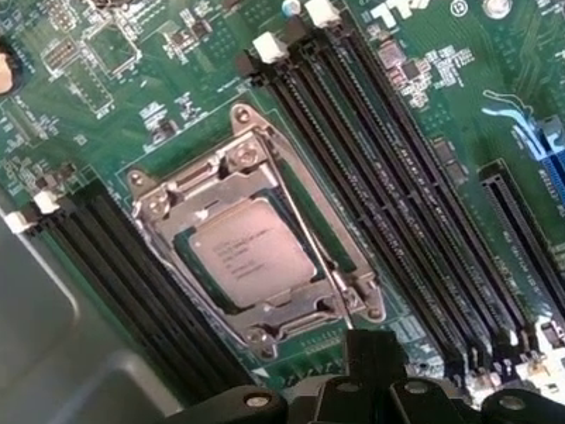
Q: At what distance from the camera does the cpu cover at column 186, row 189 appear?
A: About 21.6cm
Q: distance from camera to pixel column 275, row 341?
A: About 23.9cm
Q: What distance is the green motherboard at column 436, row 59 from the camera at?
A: About 17.3cm
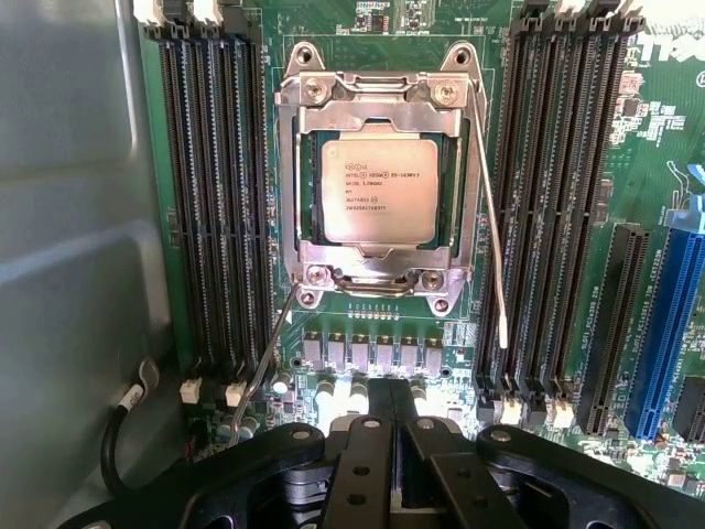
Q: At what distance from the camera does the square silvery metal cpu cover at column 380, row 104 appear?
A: About 15.2cm
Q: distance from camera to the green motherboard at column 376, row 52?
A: About 15.3cm
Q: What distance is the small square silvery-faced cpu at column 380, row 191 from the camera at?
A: About 15.9cm
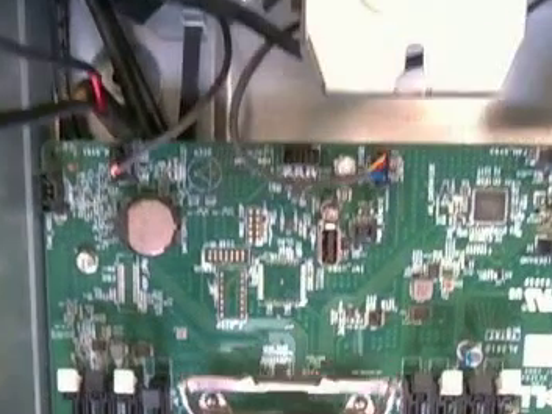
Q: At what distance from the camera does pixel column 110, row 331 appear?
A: About 22.7cm
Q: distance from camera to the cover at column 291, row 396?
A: About 22.7cm
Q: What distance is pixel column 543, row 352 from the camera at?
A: About 22.4cm
